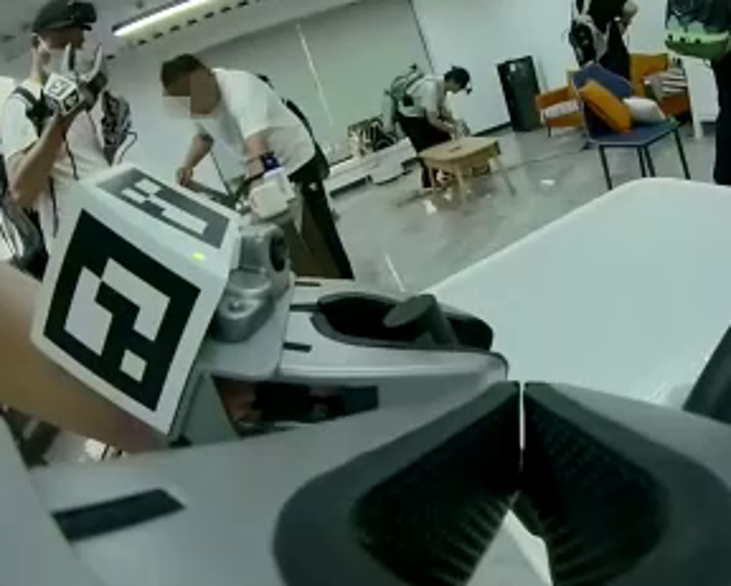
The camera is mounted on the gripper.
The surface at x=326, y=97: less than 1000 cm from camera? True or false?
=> True.
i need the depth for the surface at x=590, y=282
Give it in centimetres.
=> That's 76.6 cm.
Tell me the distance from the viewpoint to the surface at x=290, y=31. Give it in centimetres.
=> Maybe 410.3 cm.
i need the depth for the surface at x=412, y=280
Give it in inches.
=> It's roughly 89.1 in from the lens.
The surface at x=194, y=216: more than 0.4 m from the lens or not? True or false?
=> False.
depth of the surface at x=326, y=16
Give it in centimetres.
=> Its depth is about 402.1 cm.
